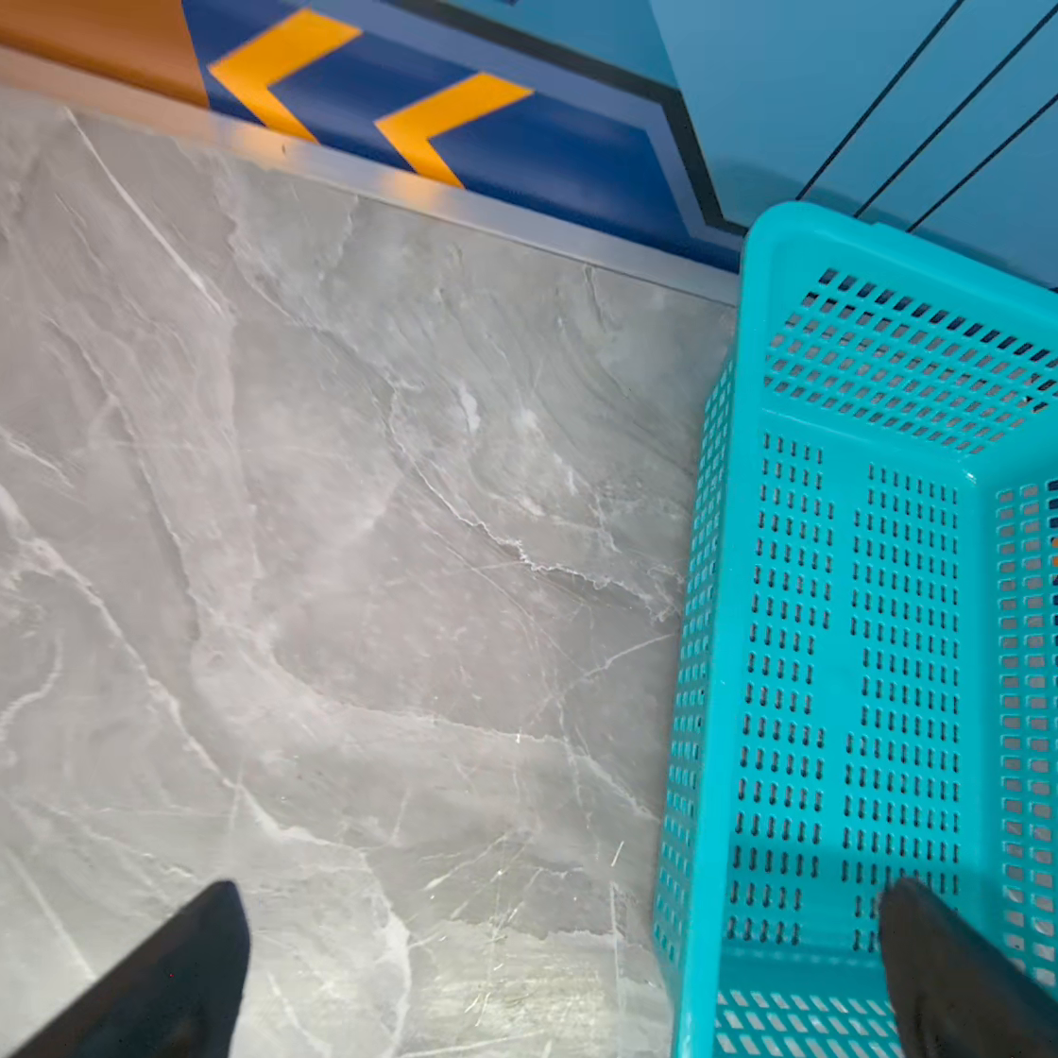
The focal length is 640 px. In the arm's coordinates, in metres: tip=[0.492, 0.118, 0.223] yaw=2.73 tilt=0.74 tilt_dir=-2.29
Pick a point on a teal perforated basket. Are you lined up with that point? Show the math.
Teal perforated basket: at (953, 279)
Where the gripper would land if lowered vertically: (445, 784)
Offset right in the picture ≈ 0.214 m
Offset up in the picture ≈ 0.215 m
Picture right, in the arm's axes = (cos(yaw), sin(yaw)) = (cos(2.73), sin(2.73)) = (-0.916, 0.400)
Picture up, in the arm's axes = (-sin(yaw), cos(yaw)) = (-0.400, -0.916)
Move = offset right * picture right + offset up * picture up = 0.214 * (-0.916, 0.400) + 0.215 * (-0.400, -0.916) = (-0.282, -0.111) m
Target = tip + move = (0.492, 0.118) + (-0.282, -0.111) = (0.210, 0.007) m
Distance to move = sqrt((-0.282)^2 + (-0.111)^2) = 0.303 m
Lined up (within 0.02 m)? 0.303 >= 0.02, so no
